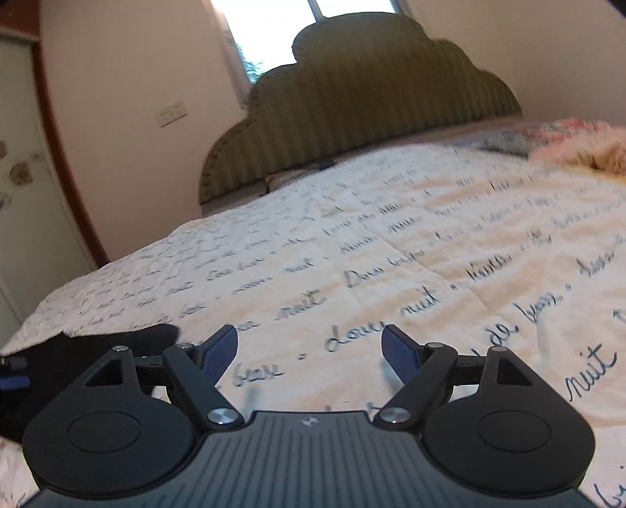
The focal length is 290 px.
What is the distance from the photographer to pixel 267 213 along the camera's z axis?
580 mm

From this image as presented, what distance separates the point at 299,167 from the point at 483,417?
4.805ft

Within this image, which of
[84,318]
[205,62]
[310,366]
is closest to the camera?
[310,366]

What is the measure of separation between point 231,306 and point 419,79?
1.696 metres

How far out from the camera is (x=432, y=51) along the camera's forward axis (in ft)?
4.244

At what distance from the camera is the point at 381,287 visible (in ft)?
0.768

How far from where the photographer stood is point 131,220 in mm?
1482

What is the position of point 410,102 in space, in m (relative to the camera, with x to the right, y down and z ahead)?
(0.563, -0.919, 1.413)

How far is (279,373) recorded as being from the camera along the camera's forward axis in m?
0.182

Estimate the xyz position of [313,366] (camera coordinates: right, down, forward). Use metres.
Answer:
(0.001, 0.067, 0.181)

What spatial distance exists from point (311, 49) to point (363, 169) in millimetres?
1094

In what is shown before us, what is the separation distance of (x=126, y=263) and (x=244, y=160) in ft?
3.143

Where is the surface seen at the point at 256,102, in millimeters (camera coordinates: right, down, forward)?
(-281, -825, 1314)

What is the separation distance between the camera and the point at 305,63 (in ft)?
4.130

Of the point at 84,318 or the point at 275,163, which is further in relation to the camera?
the point at 275,163

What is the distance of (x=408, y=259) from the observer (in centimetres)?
25.8

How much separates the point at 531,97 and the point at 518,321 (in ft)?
7.393

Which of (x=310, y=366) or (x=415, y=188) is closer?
(x=310, y=366)

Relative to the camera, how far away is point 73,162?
4.162ft

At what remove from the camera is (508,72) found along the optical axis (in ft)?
4.517

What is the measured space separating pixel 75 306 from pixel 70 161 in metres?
1.434

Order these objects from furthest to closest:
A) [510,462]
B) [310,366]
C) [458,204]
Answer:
1. [458,204]
2. [310,366]
3. [510,462]

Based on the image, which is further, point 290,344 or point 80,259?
point 80,259
